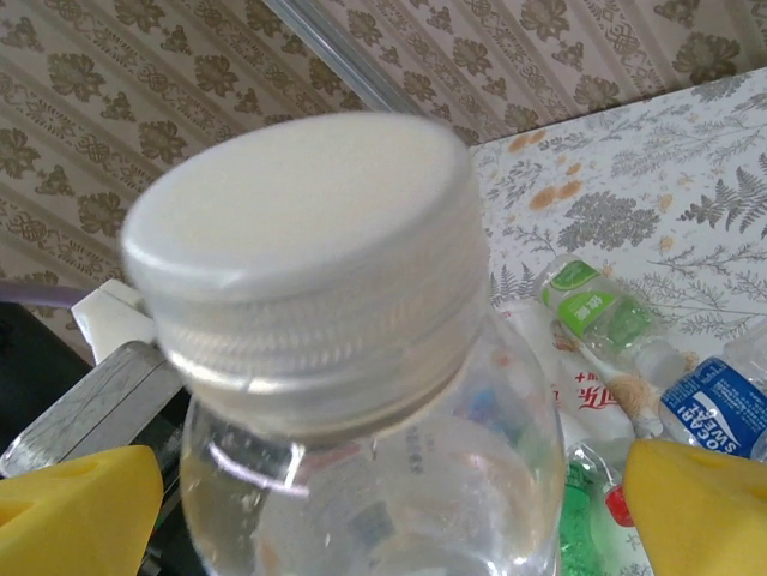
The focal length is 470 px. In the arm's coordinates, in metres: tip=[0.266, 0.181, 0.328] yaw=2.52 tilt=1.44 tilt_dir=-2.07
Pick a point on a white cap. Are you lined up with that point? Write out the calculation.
White cap: at (659, 363)
Going straight down, the gripper lands: below the picture
Error right in the picture ≈ 0.030 m
Error up in the picture ≈ 0.196 m
Picture right, in the arm's axes = (cos(yaw), sin(yaw)) = (cos(2.52), sin(2.52)) = (-0.813, 0.582)
Picture up, in the arm's axes = (-sin(yaw), cos(yaw)) = (-0.582, -0.813)
Move = error right × picture right + error up × picture up = 0.030 × (-0.813, 0.582) + 0.196 × (-0.582, -0.813) = (-0.138, -0.142) m
New position = tip + move = (0.266, 0.181) + (-0.138, -0.142) = (0.128, 0.039) m
Distance to move = √((-0.138)² + (-0.142)²) = 0.198 m
Lined up (within 0.02 m)? 0.198 ≥ 0.02, so no
